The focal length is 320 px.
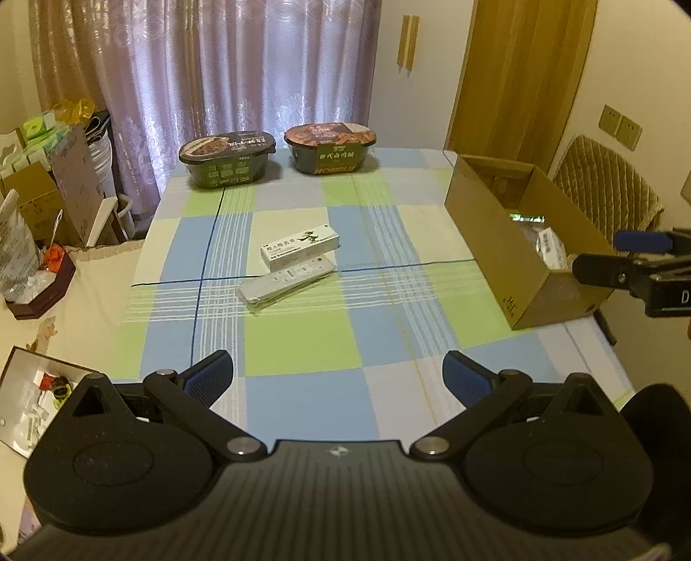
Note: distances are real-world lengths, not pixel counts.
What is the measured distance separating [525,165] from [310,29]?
1214 millimetres

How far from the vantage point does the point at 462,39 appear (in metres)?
0.667

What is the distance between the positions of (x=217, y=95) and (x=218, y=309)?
135.1 cm

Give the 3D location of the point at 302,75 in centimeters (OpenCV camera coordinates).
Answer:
(-17.7, -98.6, 136.5)

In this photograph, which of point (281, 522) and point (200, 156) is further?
point (200, 156)

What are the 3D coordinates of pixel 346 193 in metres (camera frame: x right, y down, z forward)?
(0.015, -0.172, 0.667)

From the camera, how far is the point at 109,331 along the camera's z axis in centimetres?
66.7

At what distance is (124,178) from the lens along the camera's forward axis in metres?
1.451

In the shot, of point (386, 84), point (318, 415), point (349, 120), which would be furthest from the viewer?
point (349, 120)

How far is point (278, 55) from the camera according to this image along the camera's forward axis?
1.269 metres

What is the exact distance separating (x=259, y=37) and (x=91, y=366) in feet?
4.847

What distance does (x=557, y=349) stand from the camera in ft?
1.379

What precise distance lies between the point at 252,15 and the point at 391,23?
24.86 inches

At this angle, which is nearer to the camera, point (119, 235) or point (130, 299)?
point (130, 299)

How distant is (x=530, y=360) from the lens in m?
0.407

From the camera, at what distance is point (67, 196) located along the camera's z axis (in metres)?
0.814

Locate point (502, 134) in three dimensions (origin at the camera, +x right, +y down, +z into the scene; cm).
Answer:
(52.6, -45.3, 87.4)

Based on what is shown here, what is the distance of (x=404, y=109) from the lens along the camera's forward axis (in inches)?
44.04

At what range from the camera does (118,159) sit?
4.426 feet

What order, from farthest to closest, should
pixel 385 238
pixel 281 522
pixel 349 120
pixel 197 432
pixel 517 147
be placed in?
pixel 349 120
pixel 517 147
pixel 385 238
pixel 197 432
pixel 281 522

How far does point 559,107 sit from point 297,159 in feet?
3.034

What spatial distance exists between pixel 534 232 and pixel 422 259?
0.689 feet

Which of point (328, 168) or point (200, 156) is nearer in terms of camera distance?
point (200, 156)
